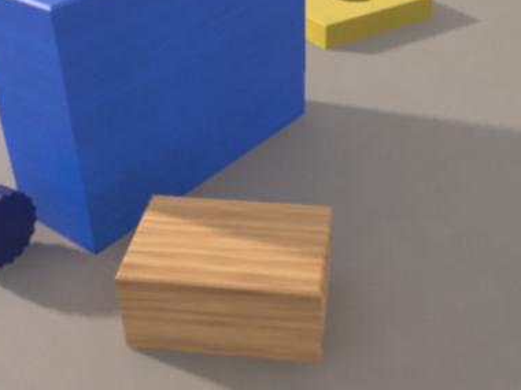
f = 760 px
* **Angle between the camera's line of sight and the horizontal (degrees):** 36
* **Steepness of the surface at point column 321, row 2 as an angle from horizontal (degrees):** 0
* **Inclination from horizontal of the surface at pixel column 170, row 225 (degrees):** 0
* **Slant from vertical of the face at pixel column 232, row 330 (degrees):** 0
